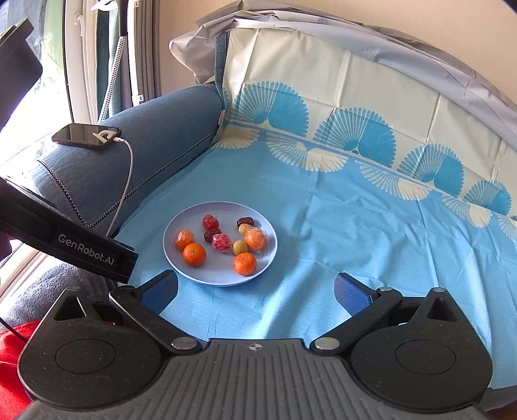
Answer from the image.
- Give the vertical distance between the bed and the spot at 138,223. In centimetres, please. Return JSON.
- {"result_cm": 2.3}
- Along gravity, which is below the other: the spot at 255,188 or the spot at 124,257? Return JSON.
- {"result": "spot at 255,188"}
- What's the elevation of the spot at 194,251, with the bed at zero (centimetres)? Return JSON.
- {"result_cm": 3.4}
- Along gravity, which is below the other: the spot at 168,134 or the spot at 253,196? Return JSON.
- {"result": "spot at 253,196"}
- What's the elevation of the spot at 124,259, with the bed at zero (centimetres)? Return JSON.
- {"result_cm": 21.7}
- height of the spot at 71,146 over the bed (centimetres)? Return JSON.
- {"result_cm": 17.0}
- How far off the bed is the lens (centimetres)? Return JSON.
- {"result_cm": 32.8}
